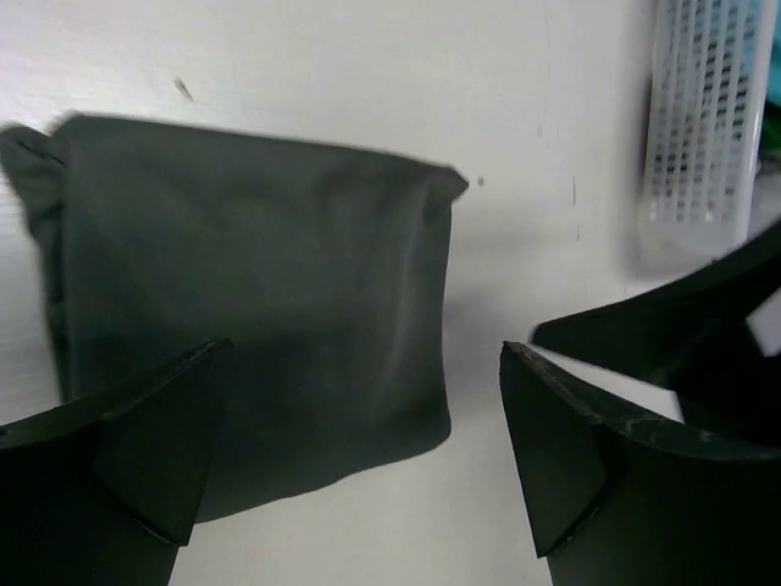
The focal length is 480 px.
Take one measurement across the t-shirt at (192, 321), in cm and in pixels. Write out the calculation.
Real size ≈ 23.9 cm
Endpoints: (45, 311), (441, 340)
Size in the image = √((441 - 45)² + (340 - 311)²) = 397 px
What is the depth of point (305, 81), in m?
0.271
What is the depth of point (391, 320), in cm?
32.5
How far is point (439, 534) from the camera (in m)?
0.385
